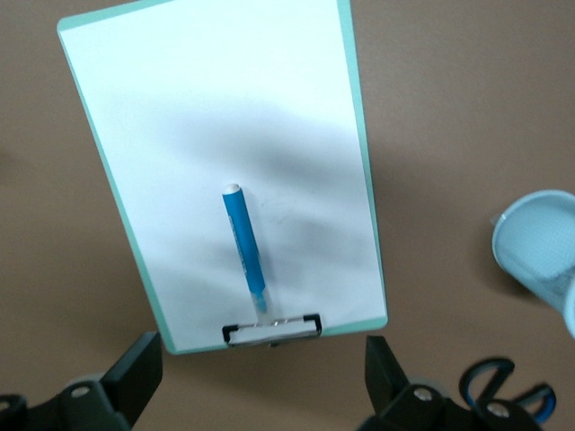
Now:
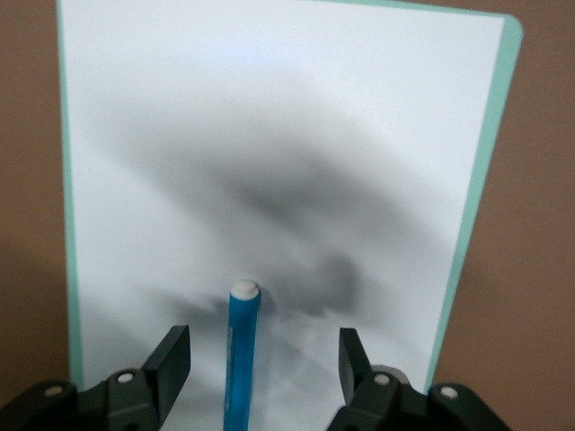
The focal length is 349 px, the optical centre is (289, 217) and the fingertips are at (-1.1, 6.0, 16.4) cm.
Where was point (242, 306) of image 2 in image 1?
[232, 199]
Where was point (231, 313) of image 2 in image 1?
[227, 208]
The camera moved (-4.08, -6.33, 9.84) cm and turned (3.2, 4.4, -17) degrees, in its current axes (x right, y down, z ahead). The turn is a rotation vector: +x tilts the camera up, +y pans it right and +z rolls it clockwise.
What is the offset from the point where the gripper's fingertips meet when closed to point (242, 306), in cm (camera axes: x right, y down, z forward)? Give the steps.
Same point in image 1: (232, 199)
Lens distortion: small
Corrected for the turn = (232, 199) rotated by (-3.2, -4.4, 17) degrees = (210, 198)
Parallax in y = 198 - 306 = -108 px
Pixels from centre = 198 - 217 = -19 px
Depth = (focal length · move down - pixels from centre · move ahead) / parallax = (349 · (-6.33) - (-19) · 9.84) / (-108) = (-2209.17 - (-186.96)) / (-108) = -2022.21 / (-108) = 18.7 cm
Right of the camera = (x - centre x) · depth / focal length = (242 - 289) · 18.7 / 349 = -2.5 cm
Down from the camera = (y - centre y) · depth / focal length = (306 - 217) · 18.7 / 349 = 4.8 cm
From the fingertips = (right, down, depth) - fingertips = (-2.5, 4.8, 18.7) - (-1.1, 6.0, 16.4) = (-1.4, -1.2, 2.3) cm
If I closed now, would that point be between the fingertips? no
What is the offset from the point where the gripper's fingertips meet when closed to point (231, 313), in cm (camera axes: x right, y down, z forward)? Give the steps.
Same point in image 1: (227, 208)
Lens distortion: small
Corrected for the turn = (227, 208) rotated by (-3.2, -4.4, 17) degrees = (202, 205)
Parallax in y = 205 - 313 = -108 px
Pixels from centre = 205 - 217 = -12 px
Depth = (focal length · move down - pixels from centre · move ahead) / parallax = (349 · (-6.33) - (-12) · 9.84) / (-108) = (-2209.17 - (-118.08)) / (-108) = -2091.09 / (-108) = 19.4 cm
Right of the camera = (x - centre x) · depth / focal length = (231 - 289) · 19.4 / 349 = -3.2 cm
Down from the camera = (y - centre y) · depth / focal length = (313 - 217) · 19.4 / 349 = 5.3 cm
From the fingertips = (right, down, depth) - fingertips = (-3.2, 5.3, 19.4) - (-1.1, 6.0, 16.4) = (-2.1, -0.7, 3.0) cm
If I closed now, would that point be between the fingertips? no
